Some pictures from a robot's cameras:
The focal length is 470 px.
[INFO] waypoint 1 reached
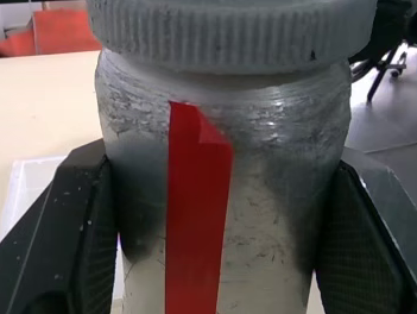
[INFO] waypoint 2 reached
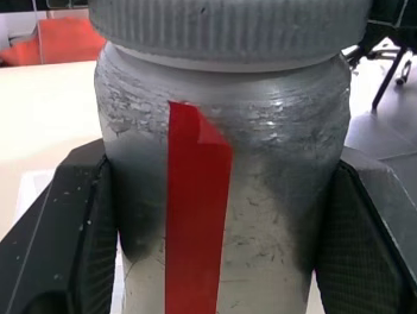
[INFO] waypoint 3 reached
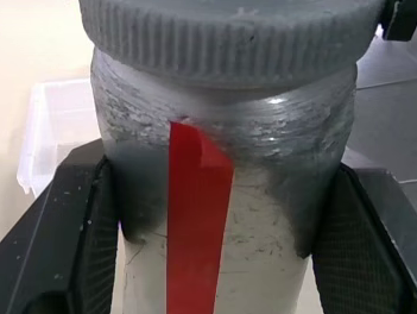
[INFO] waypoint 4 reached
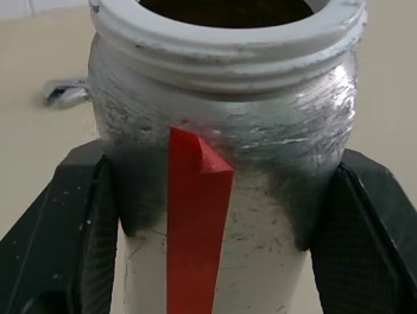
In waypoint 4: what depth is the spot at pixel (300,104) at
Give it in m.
0.064
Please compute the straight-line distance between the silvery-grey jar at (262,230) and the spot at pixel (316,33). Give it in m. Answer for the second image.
0.032
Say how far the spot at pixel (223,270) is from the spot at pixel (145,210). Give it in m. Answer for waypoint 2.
0.016
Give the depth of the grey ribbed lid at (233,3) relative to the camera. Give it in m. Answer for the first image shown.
0.061
